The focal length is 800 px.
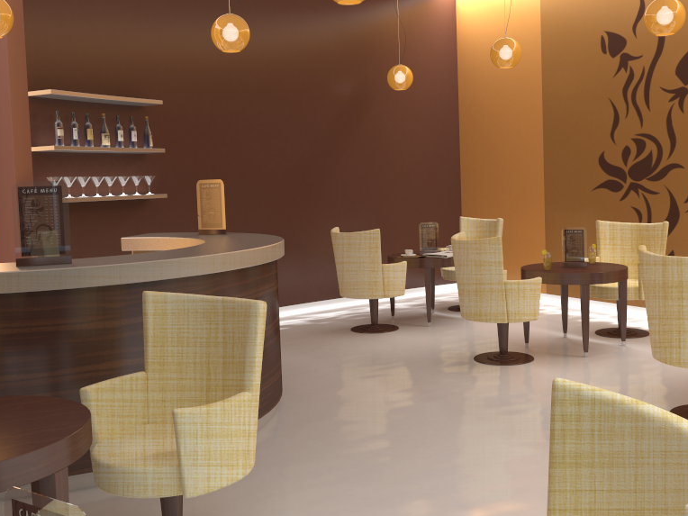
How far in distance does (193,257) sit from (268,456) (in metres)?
1.15

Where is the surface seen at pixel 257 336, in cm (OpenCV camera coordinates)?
(-33, 30, 305)

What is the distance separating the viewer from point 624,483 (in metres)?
1.60

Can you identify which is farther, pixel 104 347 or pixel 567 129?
pixel 567 129

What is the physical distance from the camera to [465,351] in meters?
6.74

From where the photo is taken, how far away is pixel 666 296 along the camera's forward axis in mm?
4474

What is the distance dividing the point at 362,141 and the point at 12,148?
3892 millimetres

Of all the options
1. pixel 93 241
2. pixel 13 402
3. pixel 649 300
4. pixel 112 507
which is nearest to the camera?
pixel 13 402

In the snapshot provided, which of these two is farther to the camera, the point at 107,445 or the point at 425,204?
the point at 425,204

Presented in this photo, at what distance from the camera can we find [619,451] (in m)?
1.61

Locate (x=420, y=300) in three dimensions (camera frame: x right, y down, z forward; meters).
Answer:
(0.93, 0.51, 9.71)

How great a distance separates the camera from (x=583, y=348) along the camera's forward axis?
6661mm

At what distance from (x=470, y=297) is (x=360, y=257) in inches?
63.2

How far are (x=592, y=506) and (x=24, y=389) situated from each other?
2.98 metres

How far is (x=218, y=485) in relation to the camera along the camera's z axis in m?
2.96

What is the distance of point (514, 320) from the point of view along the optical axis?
6056mm

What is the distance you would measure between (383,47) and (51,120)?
4345 mm

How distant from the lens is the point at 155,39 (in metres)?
7.63

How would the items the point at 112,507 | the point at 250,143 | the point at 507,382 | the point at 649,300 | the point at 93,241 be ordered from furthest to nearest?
1. the point at 250,143
2. the point at 93,241
3. the point at 507,382
4. the point at 649,300
5. the point at 112,507

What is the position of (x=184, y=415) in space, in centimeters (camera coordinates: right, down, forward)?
(-56, 55, 284)

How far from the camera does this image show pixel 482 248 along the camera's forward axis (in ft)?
19.7

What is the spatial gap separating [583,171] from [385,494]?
5692 mm

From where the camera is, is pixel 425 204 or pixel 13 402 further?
pixel 425 204
